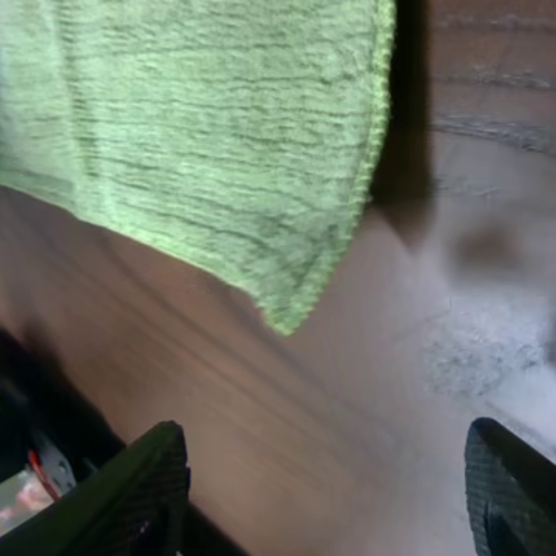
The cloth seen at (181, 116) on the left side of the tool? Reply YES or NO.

YES

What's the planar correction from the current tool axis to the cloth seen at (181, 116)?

1.7 in to the left / 2.0 in up

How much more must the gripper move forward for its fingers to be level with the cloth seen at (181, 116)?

3.6 in

